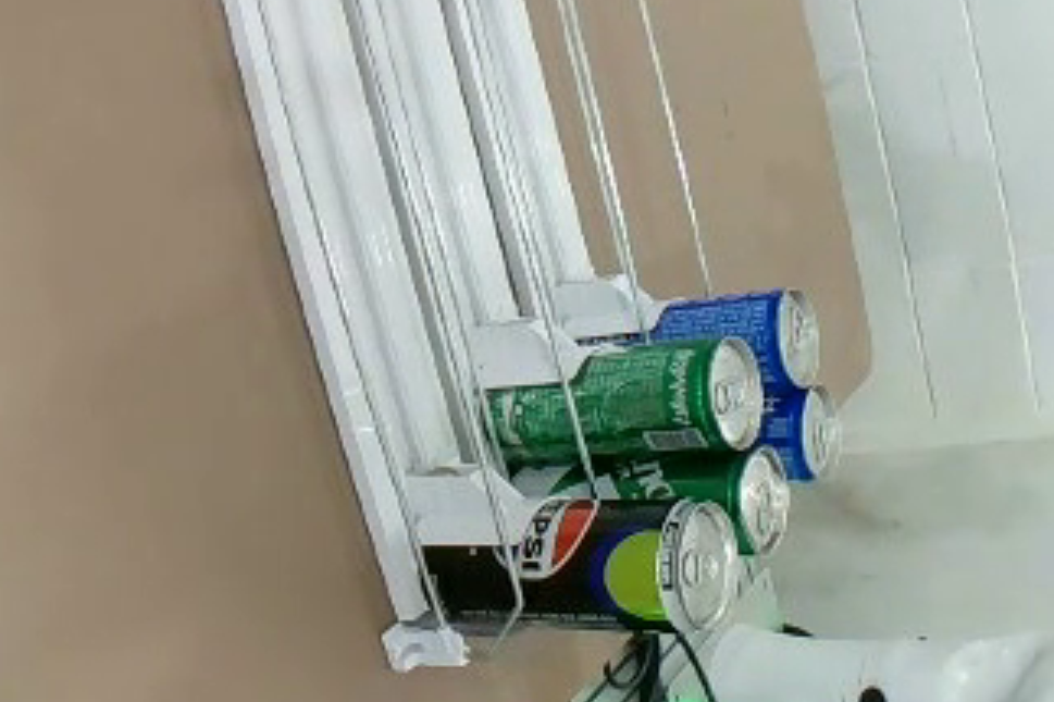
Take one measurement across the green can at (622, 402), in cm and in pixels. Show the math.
Actual size ≈ 13.1 cm
Edges: (491, 415), (761, 390)
Size in pixels = √((761 − 491)² + (415 − 390)²) = 271 px
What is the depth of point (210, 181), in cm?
44.7
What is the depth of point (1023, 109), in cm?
183.8
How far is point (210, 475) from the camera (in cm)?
44.0
